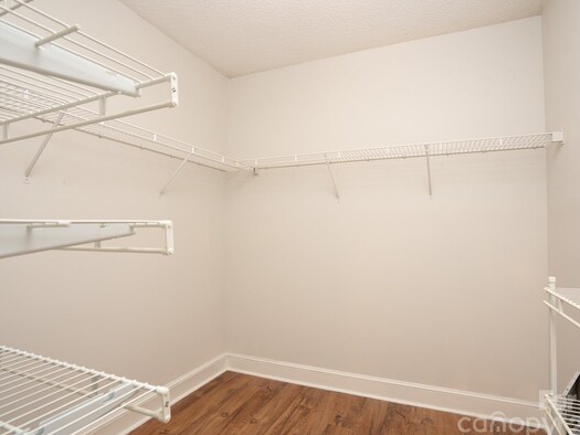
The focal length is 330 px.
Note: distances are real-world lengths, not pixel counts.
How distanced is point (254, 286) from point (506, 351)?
1.75 metres

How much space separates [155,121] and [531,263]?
2.43m

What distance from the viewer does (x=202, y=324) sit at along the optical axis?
2.48 meters

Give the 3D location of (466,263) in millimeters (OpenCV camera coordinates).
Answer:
(1103, 286, 2011)

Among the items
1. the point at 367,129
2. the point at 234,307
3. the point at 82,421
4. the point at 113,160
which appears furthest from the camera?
the point at 234,307

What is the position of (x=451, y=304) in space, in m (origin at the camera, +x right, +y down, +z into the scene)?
(1.02, 0.55, 2.05)

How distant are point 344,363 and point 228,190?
1.62 meters

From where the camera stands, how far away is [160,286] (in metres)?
2.12

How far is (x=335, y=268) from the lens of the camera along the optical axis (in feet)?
7.75

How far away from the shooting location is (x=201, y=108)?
250cm

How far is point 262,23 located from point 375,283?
1830 millimetres

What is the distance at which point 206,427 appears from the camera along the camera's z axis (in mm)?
1910

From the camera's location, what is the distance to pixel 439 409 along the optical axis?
203 centimetres

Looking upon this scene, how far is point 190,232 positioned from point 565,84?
233cm

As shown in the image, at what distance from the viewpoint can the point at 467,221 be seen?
2.02 m

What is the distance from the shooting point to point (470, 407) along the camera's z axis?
1966mm

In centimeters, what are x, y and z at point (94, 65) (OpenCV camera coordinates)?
(-39, -30, 66)

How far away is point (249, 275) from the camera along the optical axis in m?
2.65

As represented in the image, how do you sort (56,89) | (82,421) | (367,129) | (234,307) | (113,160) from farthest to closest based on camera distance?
(234,307), (367,129), (113,160), (56,89), (82,421)

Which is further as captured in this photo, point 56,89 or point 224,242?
point 224,242

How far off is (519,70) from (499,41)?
22cm

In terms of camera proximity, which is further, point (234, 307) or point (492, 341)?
point (234, 307)

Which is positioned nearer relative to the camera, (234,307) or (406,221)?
(406,221)
